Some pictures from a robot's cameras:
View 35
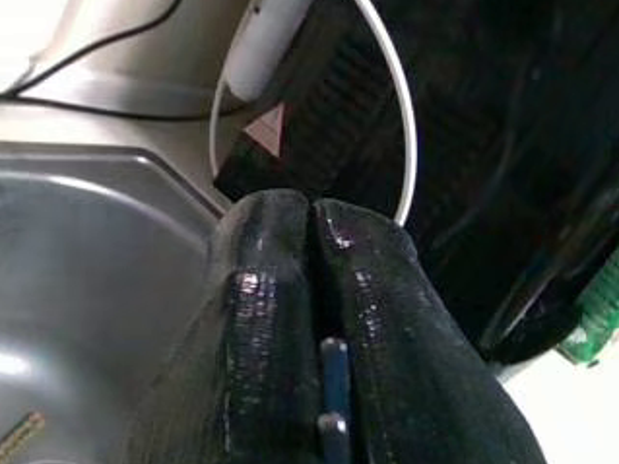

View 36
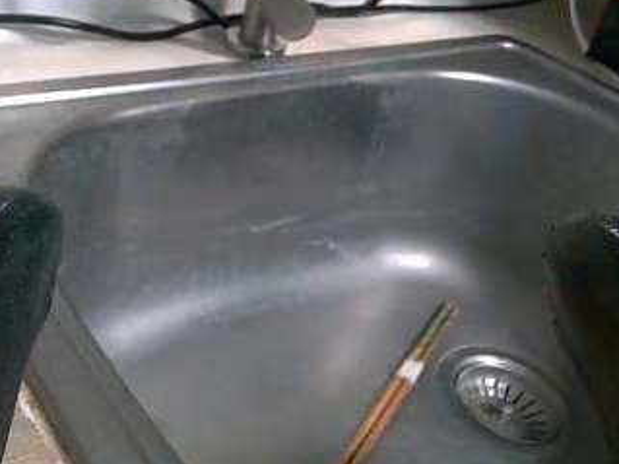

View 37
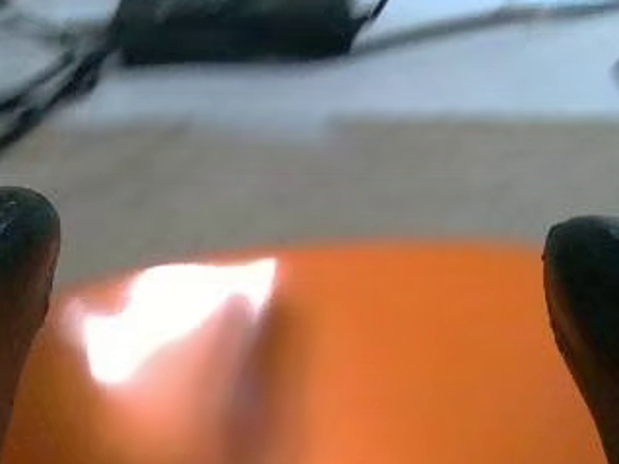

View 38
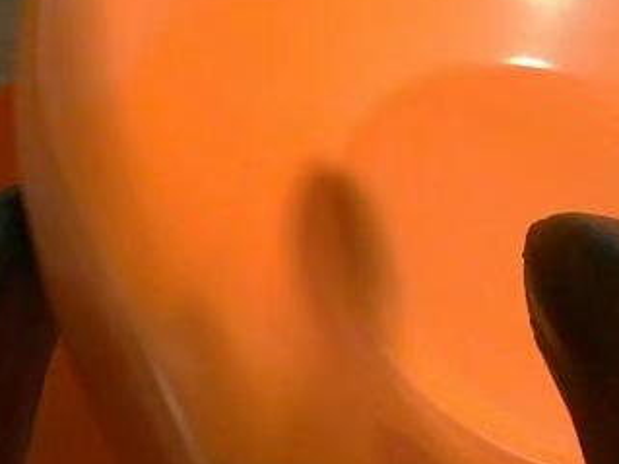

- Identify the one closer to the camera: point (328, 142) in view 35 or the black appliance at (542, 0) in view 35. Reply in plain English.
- That's the black appliance at (542, 0) in view 35.
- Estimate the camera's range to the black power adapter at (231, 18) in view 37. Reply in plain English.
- About 428 mm from the camera.
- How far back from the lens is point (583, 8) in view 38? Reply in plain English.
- Looks like 178 mm.
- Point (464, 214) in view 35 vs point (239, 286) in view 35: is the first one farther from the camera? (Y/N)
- Y
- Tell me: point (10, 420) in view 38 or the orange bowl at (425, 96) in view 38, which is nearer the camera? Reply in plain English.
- It's point (10, 420) in view 38.
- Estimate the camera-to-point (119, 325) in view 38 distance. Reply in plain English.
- About 71 mm from the camera.
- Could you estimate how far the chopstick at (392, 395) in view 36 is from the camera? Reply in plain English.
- 592 mm, roughly.
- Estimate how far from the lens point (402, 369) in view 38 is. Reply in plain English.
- 133 mm.
